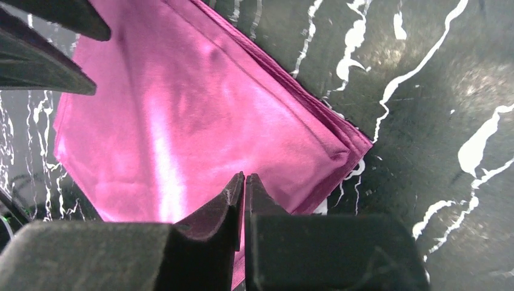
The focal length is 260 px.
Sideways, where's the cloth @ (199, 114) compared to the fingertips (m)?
0.033 meters left
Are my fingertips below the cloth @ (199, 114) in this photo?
yes
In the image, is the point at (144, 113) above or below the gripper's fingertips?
above
